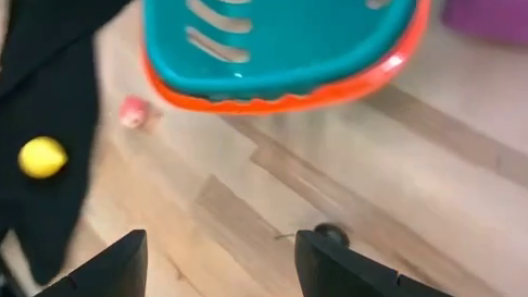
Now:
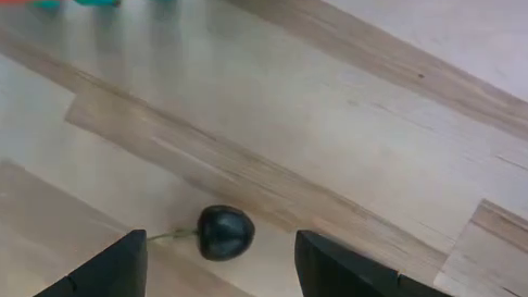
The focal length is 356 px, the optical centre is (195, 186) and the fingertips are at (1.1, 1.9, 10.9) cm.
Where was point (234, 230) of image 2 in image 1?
[336, 240]
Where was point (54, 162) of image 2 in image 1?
[240, 182]
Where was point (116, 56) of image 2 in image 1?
[284, 127]
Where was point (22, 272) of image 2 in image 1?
[213, 242]
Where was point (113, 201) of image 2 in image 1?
[269, 211]
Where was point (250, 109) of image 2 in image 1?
[364, 168]
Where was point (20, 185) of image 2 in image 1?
[219, 191]
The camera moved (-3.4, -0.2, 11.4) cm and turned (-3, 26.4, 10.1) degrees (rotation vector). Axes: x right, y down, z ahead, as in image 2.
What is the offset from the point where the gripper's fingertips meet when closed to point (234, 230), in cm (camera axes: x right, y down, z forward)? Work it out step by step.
Same point in image 1: (336, 240)
Lens distortion: small
Corrected for the turn = (336, 240) rotated by (3, -26.4, -10.1) degrees = (171, 208)
Parallax in x = 171 − 234 = -63 px
Pixels from centre = 171 − 195 = -24 px
Depth = (focal length × move right − pixels from centre × move ahead) / parallax = (356 × (-3.4) − (-24) × 11.4) / (-63) = (-1210.4 − (-273.6)) / (-63) = -936.8 / (-63) = 14.9 cm
Right of the camera = (x − centre x) × depth / focal length = (234 − 195) × 14.9 / 356 = 1.6 cm
Down from the camera = (y − centre y) × depth / focal length = (230 − 186) × 14.9 / 356 = 1.8 cm
Offset = (right, down, depth) − fingertips = (1.6, 1.8, 14.9) − (1.1, 1.9, 10.9) = (0.5, -0.1, 4.0) cm
Between the fingers? no
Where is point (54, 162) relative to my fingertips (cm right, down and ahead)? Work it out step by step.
Same point in image 1: (240, 182)
Lens distortion: small, but the parallax is too slight for a reliable depth
Estimated depth ≈ 16.9 cm
Right of the camera = (x − centre x) × depth / focal length = (54 − 195) × 16.9 / 356 = -6.7 cm
Down from the camera = (y − centre y) × depth / focal length = (162 − 186) × 16.9 / 356 = -1.1 cm
Offset = (right, down, depth) − fingertips = (-6.7, -1.1, 16.9) − (1.1, 1.9, 10.9) = (-7.8, -3.0, 6.0) cm
Between the fingers? no
